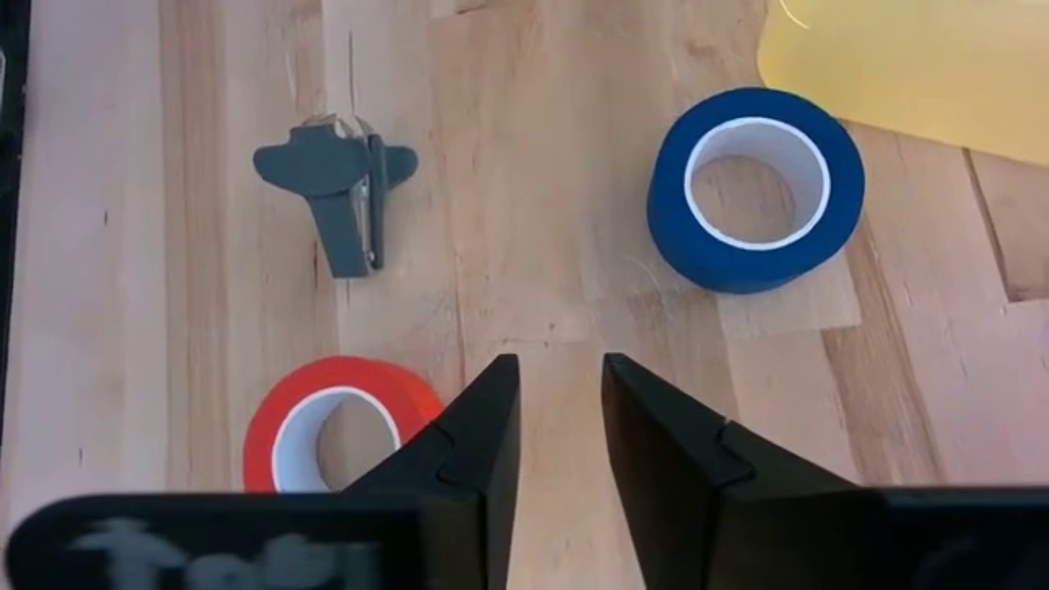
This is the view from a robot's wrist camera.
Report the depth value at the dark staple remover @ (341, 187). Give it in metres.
It's about 0.165 metres away.
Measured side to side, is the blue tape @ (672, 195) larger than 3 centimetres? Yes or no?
yes
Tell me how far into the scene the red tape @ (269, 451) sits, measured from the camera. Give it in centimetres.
Depth: 16.6 centimetres.
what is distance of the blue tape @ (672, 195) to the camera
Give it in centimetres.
The blue tape @ (672, 195) sits about 16.2 centimetres away.
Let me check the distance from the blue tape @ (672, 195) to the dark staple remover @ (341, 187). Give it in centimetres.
Straight line: 10.2 centimetres.
